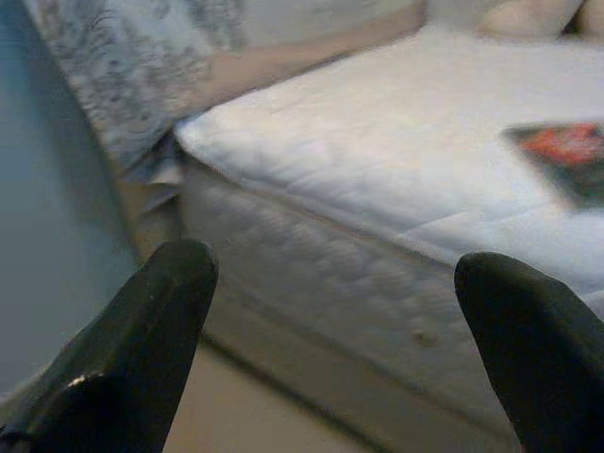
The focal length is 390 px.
### The spot at pixel (76,64) is how far from the camera?
574 mm or so.

### The spot at pixel (328,227) — depth?
It's 572 mm away.

### what is distance of the spot at pixel (553,307) to the camera
That's 69 mm.

